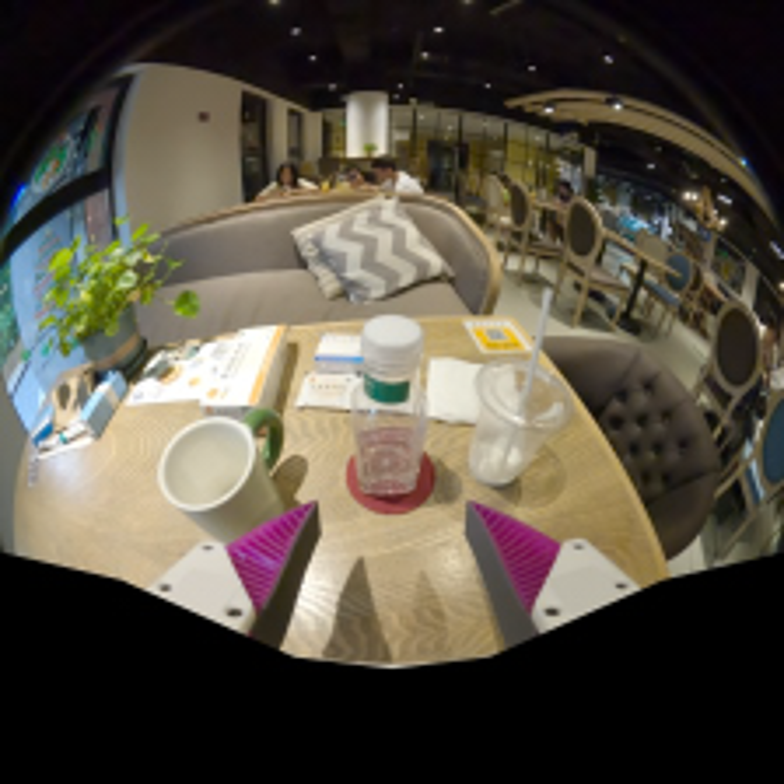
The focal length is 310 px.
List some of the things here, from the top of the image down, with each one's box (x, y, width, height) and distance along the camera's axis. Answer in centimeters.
1. wooden chair: [483, 175, 28, 63]; 294.2 cm
2. wooden chair: [504, 182, 60, 102]; 213.7 cm
3. gray sofa: [136, 192, 364, 154]; 119.2 cm
4. wooden chair: [553, 196, 77, 133]; 166.7 cm
5. chevron pillow: [312, 200, 143, 101]; 101.5 cm
6. chevron pillow: [290, 203, 78, 98]; 105.4 cm
7. clear plastic bottle: [350, 315, 77, 182]; 20.9 cm
8. yellow and white card: [466, 318, 66, 36]; 50.4 cm
9. white paper napkin: [427, 357, 56, 67]; 40.3 cm
10. clear plastic cup: [469, 360, 105, 126]; 23.3 cm
11. white mug: [158, 410, 126, 132]; 22.6 cm
12. red round coaster: [346, 452, 88, 62]; 27.3 cm

